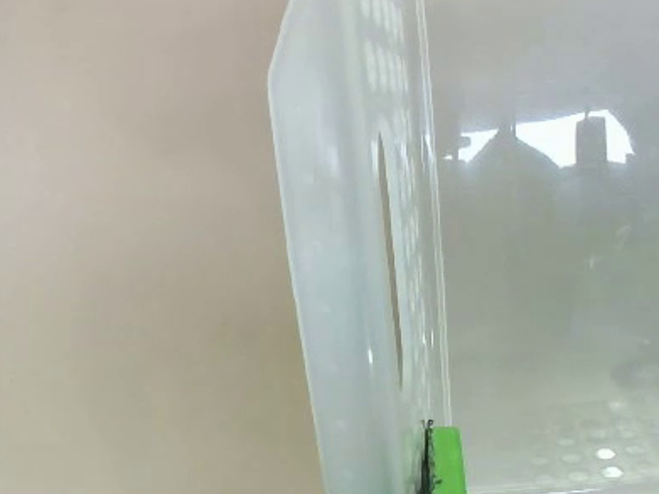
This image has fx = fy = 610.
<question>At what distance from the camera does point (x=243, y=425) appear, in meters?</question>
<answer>Approximately 0.239 meters.</answer>
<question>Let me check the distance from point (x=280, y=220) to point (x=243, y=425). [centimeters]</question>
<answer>~8.8 centimeters</answer>
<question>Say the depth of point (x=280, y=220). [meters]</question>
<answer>Depth: 0.209 meters.</answer>
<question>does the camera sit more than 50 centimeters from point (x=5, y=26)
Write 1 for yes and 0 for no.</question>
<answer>0</answer>
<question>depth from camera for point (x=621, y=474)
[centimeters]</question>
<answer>Close to 18.1 centimeters.</answer>
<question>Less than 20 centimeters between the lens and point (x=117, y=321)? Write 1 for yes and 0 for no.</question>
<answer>0</answer>
